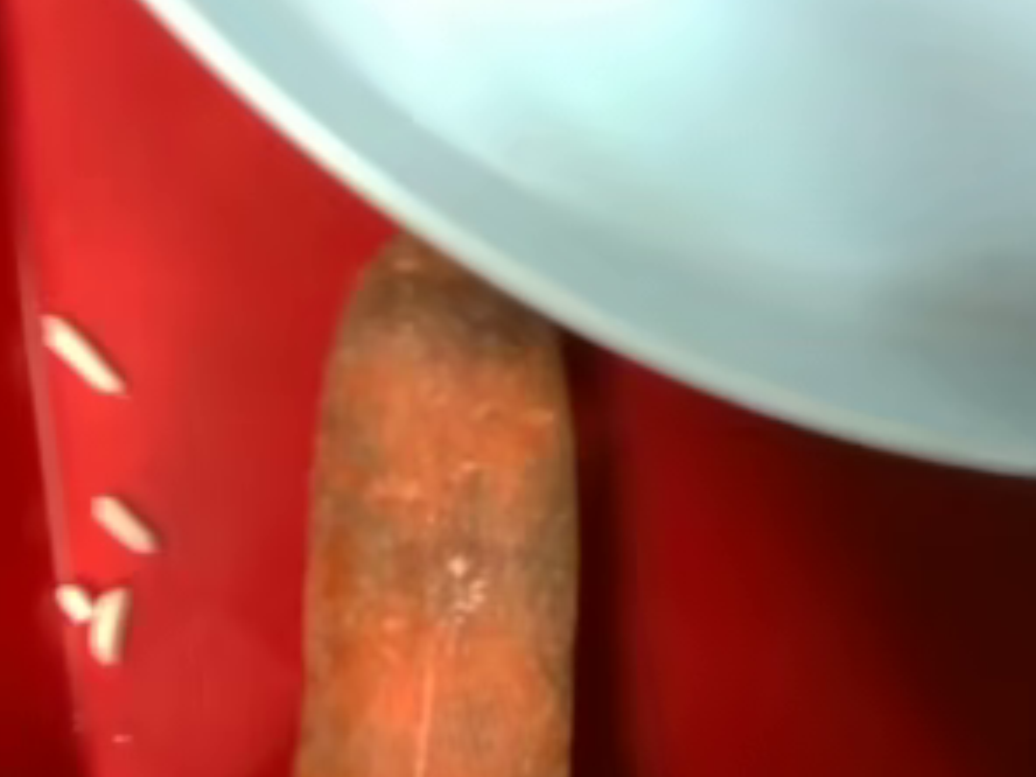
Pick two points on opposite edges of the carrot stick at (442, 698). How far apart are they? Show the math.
Physical size ≈ 1.9 cm
Endpoints: (303, 696), (572, 700)
Size in the image = √((572 − 303)² + (700 − 696)²) = 269 px
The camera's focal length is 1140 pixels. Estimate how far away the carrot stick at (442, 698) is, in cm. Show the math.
Depth = focal length × physical size ÷ size in the image = 1140 × 1.9 ÷ 269 = 8.1 cm
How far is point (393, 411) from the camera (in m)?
0.078
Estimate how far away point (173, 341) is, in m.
0.089
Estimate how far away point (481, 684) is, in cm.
7.6
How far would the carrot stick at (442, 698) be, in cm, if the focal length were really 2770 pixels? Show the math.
Depth = focal length × physical size ÷ size in the image = 2770 × 1.9 ÷ 269 = 19.6 cm
